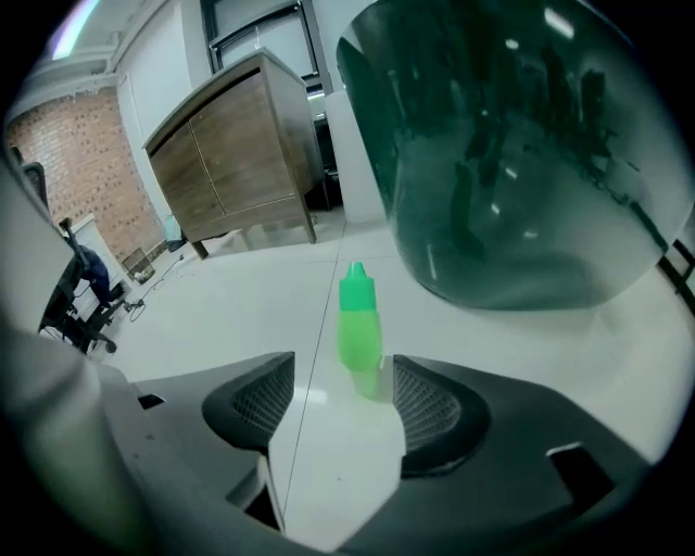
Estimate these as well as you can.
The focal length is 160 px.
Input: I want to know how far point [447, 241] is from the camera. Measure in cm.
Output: 24.7
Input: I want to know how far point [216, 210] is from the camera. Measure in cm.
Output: 58.6
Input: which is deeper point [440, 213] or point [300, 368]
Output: point [300, 368]
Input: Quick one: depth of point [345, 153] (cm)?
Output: 56.0
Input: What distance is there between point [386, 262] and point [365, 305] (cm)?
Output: 39.1
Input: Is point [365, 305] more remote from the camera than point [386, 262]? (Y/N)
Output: N
